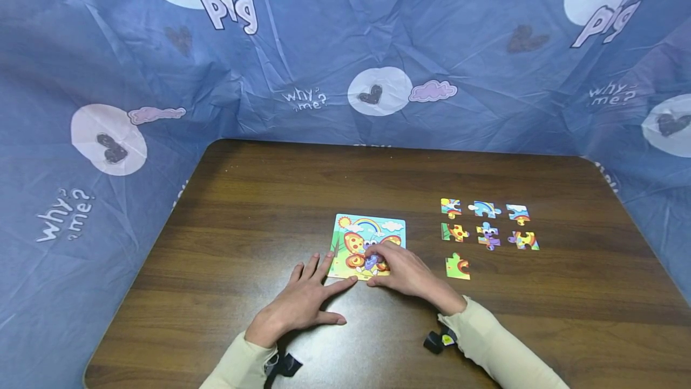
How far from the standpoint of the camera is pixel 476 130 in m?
0.634

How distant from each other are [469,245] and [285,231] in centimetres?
37.6

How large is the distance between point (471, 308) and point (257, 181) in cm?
51.7

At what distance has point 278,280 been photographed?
0.502 metres

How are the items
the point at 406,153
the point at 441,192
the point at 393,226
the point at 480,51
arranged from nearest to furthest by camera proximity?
the point at 480,51 → the point at 393,226 → the point at 441,192 → the point at 406,153

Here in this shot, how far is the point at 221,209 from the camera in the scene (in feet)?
1.932

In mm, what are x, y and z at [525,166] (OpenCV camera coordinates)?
(452, -83, 692)

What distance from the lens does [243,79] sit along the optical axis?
56.6 centimetres

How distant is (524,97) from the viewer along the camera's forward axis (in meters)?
0.524

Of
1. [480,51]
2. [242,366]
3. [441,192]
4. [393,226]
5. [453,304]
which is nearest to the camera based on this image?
[242,366]

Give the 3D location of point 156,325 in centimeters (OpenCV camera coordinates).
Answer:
(-31.8, 23.9, 45.0)

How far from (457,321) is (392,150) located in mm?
463

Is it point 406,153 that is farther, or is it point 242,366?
point 406,153

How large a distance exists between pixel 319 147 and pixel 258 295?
41.7 cm

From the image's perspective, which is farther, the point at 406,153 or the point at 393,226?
the point at 406,153

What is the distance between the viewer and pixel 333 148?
0.712 m

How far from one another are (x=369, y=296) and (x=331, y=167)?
0.343 m

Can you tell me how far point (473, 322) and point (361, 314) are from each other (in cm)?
17.8

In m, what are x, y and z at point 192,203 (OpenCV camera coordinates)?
(-0.344, 0.020, 0.601)

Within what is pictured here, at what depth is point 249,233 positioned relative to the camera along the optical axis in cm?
55.8

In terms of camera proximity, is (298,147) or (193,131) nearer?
(193,131)

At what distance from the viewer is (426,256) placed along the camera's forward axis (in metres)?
0.534

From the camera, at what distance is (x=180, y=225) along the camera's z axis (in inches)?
22.19
